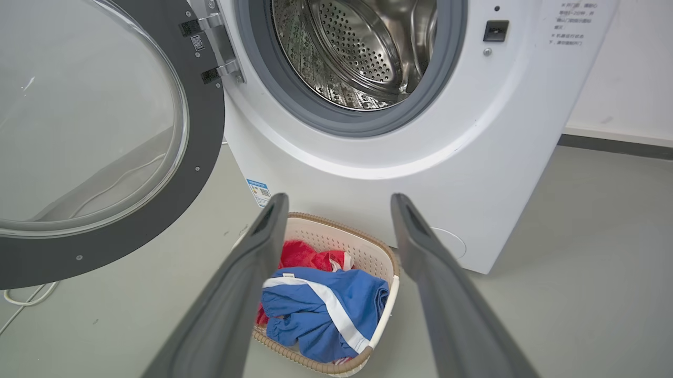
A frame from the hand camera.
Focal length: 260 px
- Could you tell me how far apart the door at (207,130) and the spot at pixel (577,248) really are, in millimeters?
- 828 millimeters
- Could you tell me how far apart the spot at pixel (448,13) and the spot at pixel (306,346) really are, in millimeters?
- 526 millimeters
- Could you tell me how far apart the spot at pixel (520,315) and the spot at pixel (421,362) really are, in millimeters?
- 218 millimeters
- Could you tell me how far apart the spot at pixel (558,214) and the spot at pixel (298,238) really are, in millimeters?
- 662 millimeters
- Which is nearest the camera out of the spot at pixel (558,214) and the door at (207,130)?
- The door at (207,130)
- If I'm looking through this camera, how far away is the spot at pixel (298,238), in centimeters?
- 60.2 centimeters
